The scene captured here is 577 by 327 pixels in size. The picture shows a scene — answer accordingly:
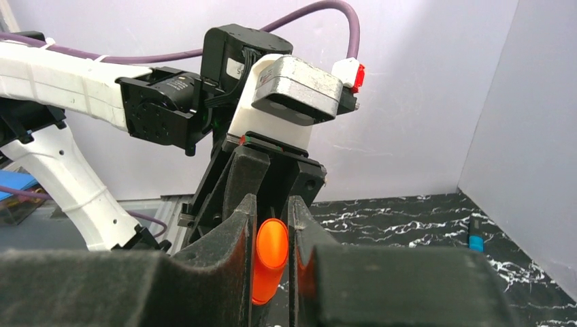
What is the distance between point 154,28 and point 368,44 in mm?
443

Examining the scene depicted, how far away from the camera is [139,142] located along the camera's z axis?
70.6 centimetres

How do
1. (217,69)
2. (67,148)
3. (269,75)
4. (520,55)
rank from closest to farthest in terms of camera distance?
(269,75) < (217,69) < (67,148) < (520,55)

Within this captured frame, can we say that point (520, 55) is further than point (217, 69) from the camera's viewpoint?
Yes

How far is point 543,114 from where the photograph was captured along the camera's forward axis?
1.876 ft

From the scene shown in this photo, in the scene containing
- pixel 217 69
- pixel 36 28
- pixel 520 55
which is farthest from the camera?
pixel 520 55

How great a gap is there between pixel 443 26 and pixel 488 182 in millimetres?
384

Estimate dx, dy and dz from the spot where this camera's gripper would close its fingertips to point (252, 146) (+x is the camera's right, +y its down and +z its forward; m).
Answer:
(-0.015, -0.030, 0.032)

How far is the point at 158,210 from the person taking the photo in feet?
2.43

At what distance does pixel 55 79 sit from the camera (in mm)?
285

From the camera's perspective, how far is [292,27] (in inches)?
23.75

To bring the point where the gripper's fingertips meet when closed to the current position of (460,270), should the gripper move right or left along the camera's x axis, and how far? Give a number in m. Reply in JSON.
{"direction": "right", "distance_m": 0.027}

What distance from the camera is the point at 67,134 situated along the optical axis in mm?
405

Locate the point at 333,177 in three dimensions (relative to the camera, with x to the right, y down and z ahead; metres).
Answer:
(0.122, 0.030, 0.809)

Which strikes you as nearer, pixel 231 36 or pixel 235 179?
pixel 235 179

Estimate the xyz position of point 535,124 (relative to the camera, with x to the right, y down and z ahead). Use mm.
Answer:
(498, -85, 590)

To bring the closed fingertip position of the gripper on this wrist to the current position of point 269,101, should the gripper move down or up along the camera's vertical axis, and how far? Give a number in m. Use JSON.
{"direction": "up", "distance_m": 0.054}

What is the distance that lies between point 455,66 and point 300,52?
370mm

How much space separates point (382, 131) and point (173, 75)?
1.936 ft

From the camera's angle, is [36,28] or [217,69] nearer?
[217,69]

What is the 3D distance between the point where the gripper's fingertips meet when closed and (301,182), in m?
0.05

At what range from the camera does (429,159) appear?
812mm

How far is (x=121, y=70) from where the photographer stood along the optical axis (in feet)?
0.89

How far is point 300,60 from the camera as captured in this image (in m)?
0.15

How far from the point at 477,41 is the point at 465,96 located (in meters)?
0.13

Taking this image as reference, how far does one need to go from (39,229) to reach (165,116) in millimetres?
664

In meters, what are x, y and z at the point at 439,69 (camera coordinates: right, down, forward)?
(0.351, -0.226, 0.684)
